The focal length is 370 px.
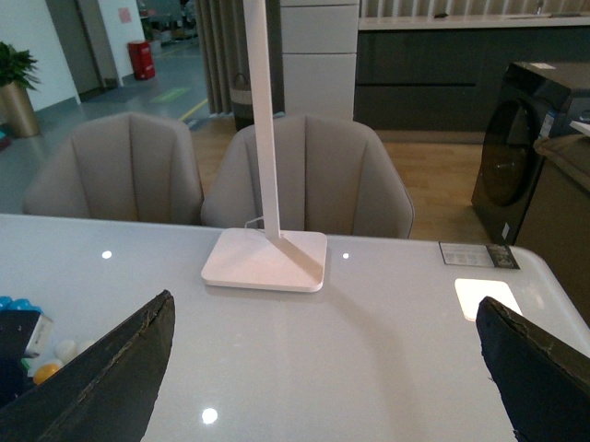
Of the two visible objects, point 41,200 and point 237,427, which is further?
point 41,200

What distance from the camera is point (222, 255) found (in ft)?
2.356

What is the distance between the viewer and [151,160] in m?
0.993

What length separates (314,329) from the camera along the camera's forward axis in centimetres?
58.7

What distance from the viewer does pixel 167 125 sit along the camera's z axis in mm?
978

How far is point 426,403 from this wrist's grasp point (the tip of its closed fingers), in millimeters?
460

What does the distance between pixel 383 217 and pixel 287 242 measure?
0.888 feet

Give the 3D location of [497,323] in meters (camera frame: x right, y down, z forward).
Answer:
(0.050, 0.024, 0.090)

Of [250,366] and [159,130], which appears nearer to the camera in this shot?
[250,366]

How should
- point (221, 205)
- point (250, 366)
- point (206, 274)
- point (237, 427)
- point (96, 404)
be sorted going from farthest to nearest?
point (221, 205) → point (206, 274) → point (250, 366) → point (237, 427) → point (96, 404)

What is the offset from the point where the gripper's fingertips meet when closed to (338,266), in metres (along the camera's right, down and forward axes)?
(0.077, 0.058, 0.622)

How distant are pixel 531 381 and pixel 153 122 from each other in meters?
1.057

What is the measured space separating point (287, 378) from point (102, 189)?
0.801 meters

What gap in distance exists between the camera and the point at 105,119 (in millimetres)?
1016

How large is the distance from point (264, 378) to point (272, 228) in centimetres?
30.4

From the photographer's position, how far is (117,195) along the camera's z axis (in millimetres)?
1030

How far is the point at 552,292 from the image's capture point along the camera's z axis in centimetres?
64.5

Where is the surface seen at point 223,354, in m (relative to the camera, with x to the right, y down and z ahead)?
(-0.107, 0.192, 0.547)

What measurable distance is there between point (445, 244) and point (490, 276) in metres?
0.118

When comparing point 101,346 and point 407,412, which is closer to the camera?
point 101,346

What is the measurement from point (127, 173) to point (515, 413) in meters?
1.088

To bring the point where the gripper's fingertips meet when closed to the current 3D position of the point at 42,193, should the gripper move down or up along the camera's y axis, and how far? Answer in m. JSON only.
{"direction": "up", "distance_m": 0.106}

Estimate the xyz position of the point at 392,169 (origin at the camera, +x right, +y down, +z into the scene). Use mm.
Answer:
(235, -135, 891)

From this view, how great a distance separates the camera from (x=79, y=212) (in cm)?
101.5

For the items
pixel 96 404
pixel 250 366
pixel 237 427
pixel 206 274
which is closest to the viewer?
pixel 96 404

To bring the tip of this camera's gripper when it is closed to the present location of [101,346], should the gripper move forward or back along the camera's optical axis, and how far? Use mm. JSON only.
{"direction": "back", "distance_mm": 25}

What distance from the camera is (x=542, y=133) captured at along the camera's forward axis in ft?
5.259
